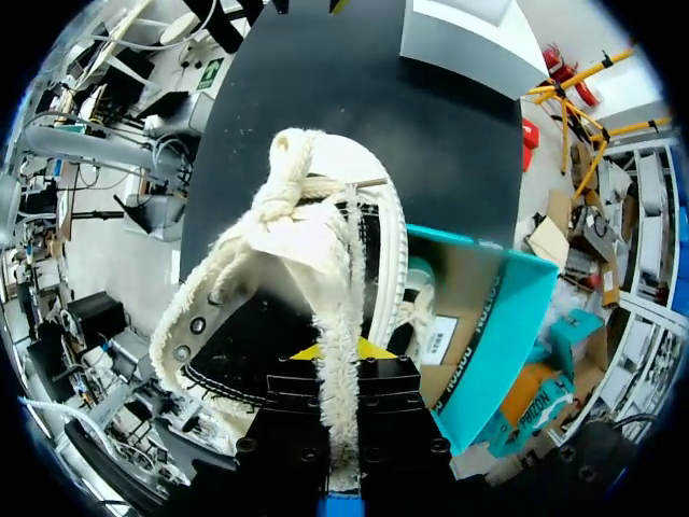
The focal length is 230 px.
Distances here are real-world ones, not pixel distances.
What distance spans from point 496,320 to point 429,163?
0.32m

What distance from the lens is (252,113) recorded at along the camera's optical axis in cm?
35.7

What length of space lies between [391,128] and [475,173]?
17.9 cm

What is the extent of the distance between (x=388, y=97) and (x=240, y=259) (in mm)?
411

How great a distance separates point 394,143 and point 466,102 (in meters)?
0.20

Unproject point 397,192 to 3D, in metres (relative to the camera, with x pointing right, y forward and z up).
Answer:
(0.090, 0.371, 0.107)

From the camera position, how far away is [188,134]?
0.85 meters

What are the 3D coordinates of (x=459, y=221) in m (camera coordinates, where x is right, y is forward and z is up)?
(0.207, 0.373, 0.061)

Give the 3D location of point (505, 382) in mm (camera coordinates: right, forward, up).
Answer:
(270, 266, -215)

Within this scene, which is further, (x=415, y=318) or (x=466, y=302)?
(x=466, y=302)

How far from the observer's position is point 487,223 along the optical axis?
1.216 feet

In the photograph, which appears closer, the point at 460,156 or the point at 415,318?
the point at 415,318

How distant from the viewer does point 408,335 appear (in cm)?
33.8

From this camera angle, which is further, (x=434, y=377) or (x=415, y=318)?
(x=434, y=377)

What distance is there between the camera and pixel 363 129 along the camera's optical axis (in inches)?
14.11

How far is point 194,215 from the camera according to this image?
1.274ft

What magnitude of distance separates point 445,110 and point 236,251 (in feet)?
1.48

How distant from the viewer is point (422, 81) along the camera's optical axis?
13.32 inches

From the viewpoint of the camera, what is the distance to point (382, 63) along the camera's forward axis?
335 mm

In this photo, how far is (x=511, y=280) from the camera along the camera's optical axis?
1.074 feet

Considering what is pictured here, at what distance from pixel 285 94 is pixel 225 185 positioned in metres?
0.21
